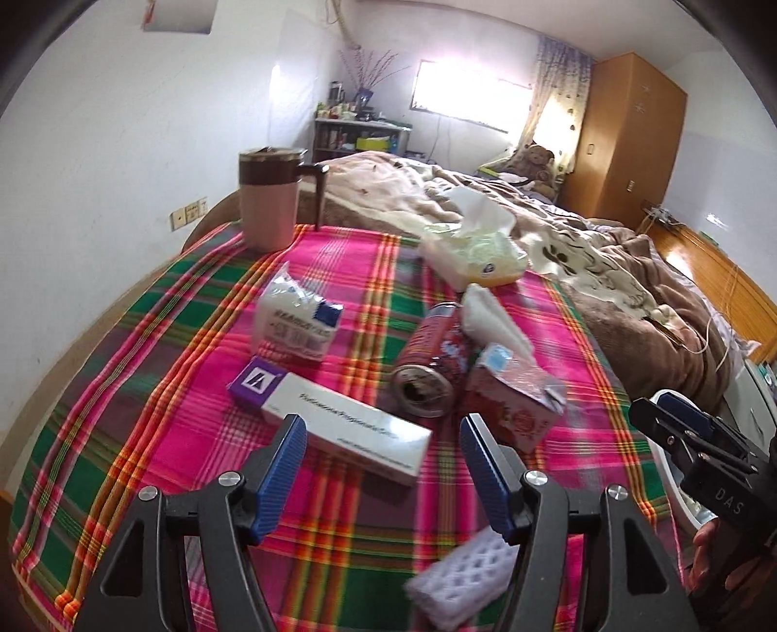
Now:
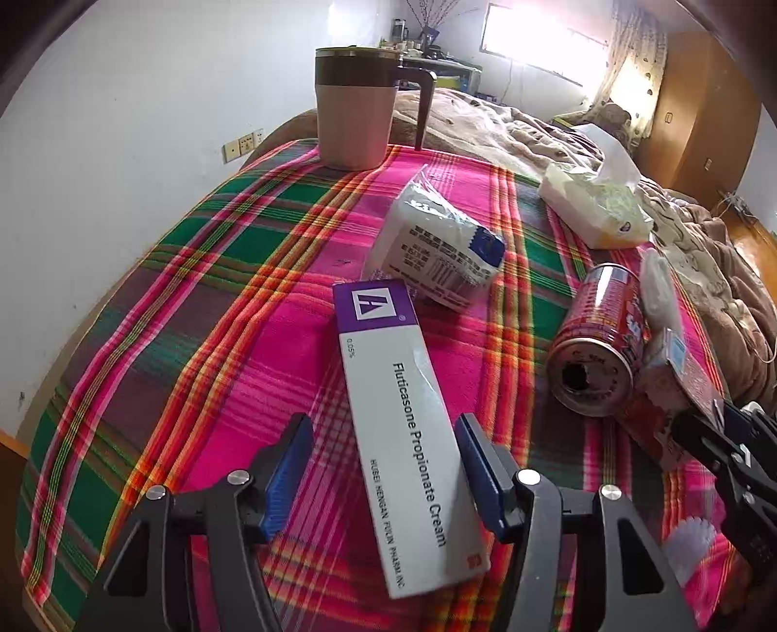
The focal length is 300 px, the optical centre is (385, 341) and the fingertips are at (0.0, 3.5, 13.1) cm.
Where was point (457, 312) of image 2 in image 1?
[313, 359]
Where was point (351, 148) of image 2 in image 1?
[267, 234]
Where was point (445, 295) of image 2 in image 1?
[303, 351]
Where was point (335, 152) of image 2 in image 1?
[254, 237]
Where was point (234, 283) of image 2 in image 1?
[182, 340]
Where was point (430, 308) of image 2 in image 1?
[296, 359]
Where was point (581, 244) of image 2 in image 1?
[449, 290]
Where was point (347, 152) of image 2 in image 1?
[264, 237]
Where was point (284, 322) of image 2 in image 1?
[213, 364]
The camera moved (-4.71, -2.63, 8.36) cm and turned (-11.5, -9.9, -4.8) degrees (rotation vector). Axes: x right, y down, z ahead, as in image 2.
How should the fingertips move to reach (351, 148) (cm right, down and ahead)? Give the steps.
Match in image 1: (267, 234)
Lens distortion: too large to triangulate
Depth by eye ~ 25.1 cm
Right of the camera ~ -3.3 cm
Down from the camera ~ -19.1 cm
From the fingertips = (right, down, depth) - fingertips = (-3.3, -19.1, 25.1) - (0.0, 3.5, 13.1) = (-3.3, -22.6, 12.0) cm
Is that point where the fingertips would close? no
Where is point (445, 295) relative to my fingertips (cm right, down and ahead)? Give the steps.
Match in image 1: (303, 351)
Lens distortion: small
Corrected for the turn = (303, 351) rotated by (11.5, 9.9, 4.8) degrees = (358, 286)
Parallax in x = 358 - 445 = -87 px
Pixels from centre = 358 - 385 = -27 px
Depth = (focal length * move right - pixels from centre * move ahead) / parallax = (300 * (-4.71) - (-27) * 8.36) / (-87) = (-1413 - (-225.72)) / (-87) = -1187.28 / (-87) = 13.6 cm
Right of the camera = (x - centre x) * depth / focal length = (445 - 385) * 13.6 / 300 = 2.7 cm
Down from the camera = (y - centre y) * depth / focal length = (295 - 341) * 13.6 / 300 = -2.1 cm
From the fingertips = (right, down, depth) - fingertips = (2.7, -2.1, 13.6) - (0.0, 3.5, 13.1) = (2.7, -5.6, 0.5) cm
Is that point where the fingertips would close? no
